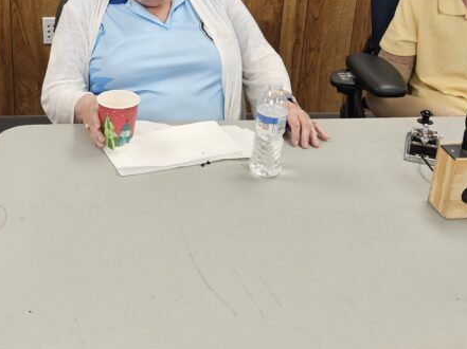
**Question:** Not the length, the width: how wide is the plastic water bottle @ column 269, row 133? Write numbers in words.
**Answer:** six centimetres

**Question:** how long is the plastic water bottle @ column 269, row 133
Write numbers in words.
**Answer:** eighteen centimetres

**Question:** What depth would a depth sensor at the camera report for the plastic water bottle @ column 269, row 133? Write numbers in words.
**Answer:** one hundred fifty centimetres

